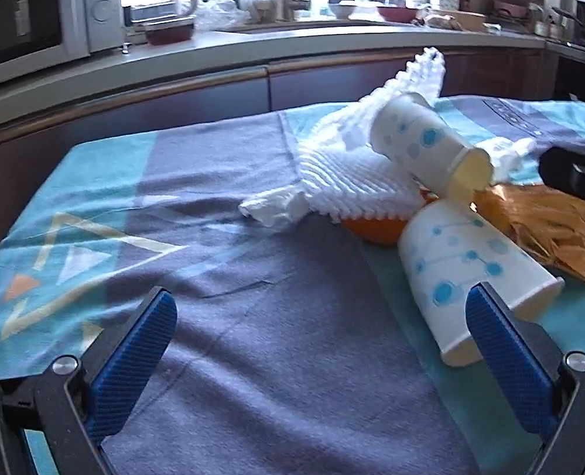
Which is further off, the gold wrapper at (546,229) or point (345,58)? point (345,58)
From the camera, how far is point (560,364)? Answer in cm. 6.4
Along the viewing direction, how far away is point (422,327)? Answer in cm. 18.3
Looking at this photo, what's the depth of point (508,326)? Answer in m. 0.083
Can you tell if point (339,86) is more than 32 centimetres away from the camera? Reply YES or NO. YES
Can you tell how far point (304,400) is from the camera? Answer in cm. 15.4
